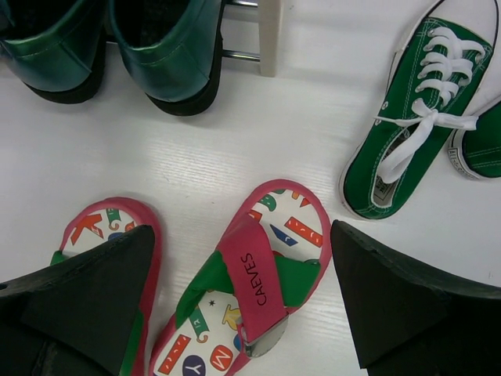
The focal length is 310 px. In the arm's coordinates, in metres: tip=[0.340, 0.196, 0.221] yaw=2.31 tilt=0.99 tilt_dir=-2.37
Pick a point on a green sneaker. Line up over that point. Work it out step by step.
Green sneaker: at (441, 62)
Where the gripper would land: (253, 228)
Offset right in the image ≈ 0.168 m
Offset up in the image ≈ 0.142 m
Image right, in the arm's axes = (cos(yaw), sin(yaw)) = (cos(2.31), sin(2.31)) = (-0.674, 0.739)
Image up, in the arm's axes = (-sin(yaw), cos(yaw)) = (-0.739, -0.674)
Move = offset right × image right + offset up × image up = 0.168 × (-0.674, 0.739) + 0.142 × (-0.739, -0.674) = (-0.218, 0.028) m
New position = tip + move = (0.340, 0.196) + (-0.218, 0.028) = (0.122, 0.224) m
Distance to move = √((-0.218)² + 0.028²) = 0.220 m
Lined up already (within 0.02 m)? 0.220 ≥ 0.02, so no
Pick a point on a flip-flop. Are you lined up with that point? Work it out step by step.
Flip-flop: at (267, 265)
Where the gripper would land: (253, 228)
Offset right in the image ≈ 0.011 m
Offset up in the image ≈ -0.032 m
Image right, in the arm's axes = (cos(yaw), sin(yaw)) = (cos(2.31), sin(2.31)) = (-0.674, 0.739)
Image up, in the arm's axes = (-sin(yaw), cos(yaw)) = (-0.739, -0.674)
Move = offset right × image right + offset up × image up = 0.011 × (-0.674, 0.739) + (-0.032) × (-0.739, -0.674) = (0.016, 0.030) m
New position = tip + move = (0.340, 0.196) + (0.016, 0.030) = (0.356, 0.226) m
Distance to move = √(0.016² + 0.030²) = 0.034 m
Lined up (within 0.02 m)? 0.034 ≥ 0.02, so no
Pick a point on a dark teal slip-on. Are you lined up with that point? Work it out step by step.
Dark teal slip-on: at (52, 39)
Where the gripper would land: (253, 228)
Offset right in the image ≈ -0.150 m
Offset up in the image ≈ 0.147 m
Image right, in the arm's axes = (cos(yaw), sin(yaw)) = (cos(2.31), sin(2.31)) = (-0.674, 0.739)
Image up, in the arm's axes = (-sin(yaw), cos(yaw)) = (-0.739, -0.674)
Move = offset right × image right + offset up × image up = -0.150 × (-0.674, 0.739) + 0.147 × (-0.739, -0.674) = (-0.008, -0.210) m
New position = tip + move = (0.340, 0.196) + (-0.008, -0.210) = (0.332, -0.014) m
Distance to move = √((-0.008)² + (-0.210)²) = 0.210 m
Lined up (within 0.02 m)? 0.210 ≥ 0.02, so no
